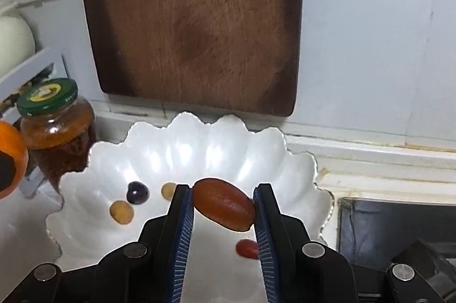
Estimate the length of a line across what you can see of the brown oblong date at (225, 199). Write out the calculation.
Physical size ≈ 1.7 cm
Edge pixels: (214, 221), (233, 185)
Size in pixels = √((233 - 214)² + (221 - 185)²) = 41 px
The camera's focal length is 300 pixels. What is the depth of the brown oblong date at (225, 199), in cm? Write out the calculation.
Depth = focal length · physical size / size in pixels = 300 · 1.7 / 41 = 12.4 cm
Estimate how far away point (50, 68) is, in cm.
40.4
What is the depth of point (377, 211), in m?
0.314
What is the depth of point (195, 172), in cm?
38.2
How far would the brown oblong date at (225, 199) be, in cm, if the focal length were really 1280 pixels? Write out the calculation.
Depth = focal length · physical size / size in pixels = 1280 · 1.7 / 41 = 53.1 cm
